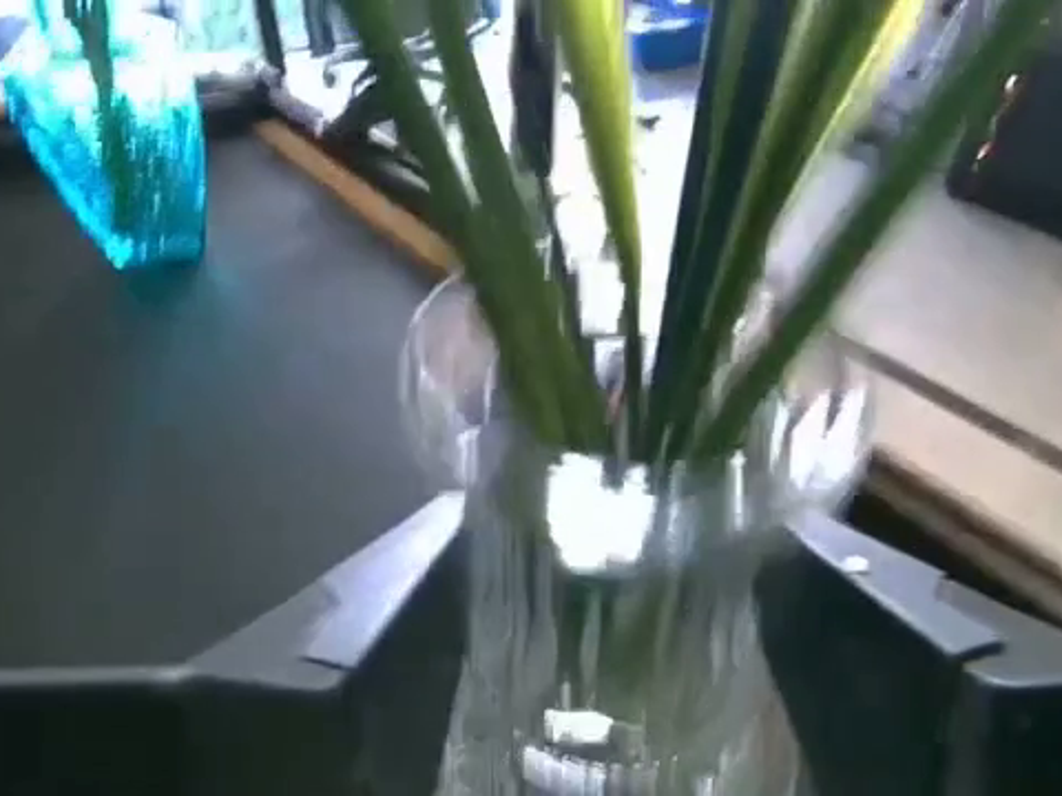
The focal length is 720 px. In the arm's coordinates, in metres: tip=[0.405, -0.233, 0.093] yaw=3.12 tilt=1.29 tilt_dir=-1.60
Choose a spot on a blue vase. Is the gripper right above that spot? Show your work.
Blue vase: pixel (100, 87)
Spot straight below the gripper: below the image
Gap right in the image ~ -0.205 m
Gap up in the image ~ 0.249 m
Image right, in the arm's axes = (cos(yaw), sin(yaw)) = (cos(3.12), sin(3.12)) = (-1.000, 0.022)
Image up, in the arm's axes = (-sin(yaw), cos(yaw)) = (-0.022, -1.000)
Move = gap right * image right + gap up * image up = -0.205 * (-1.000, 0.022) + 0.249 * (-0.022, -1.000) = (0.200, -0.254) m
Target = tip + move = (0.405, -0.233) + (0.200, -0.254) = (0.605, -0.487) m
Distance to move = sqrt(0.200**2 + (-0.254)**2) = 0.323 m
Lined up (within 0.02 m)? 0.323 >= 0.02, so no
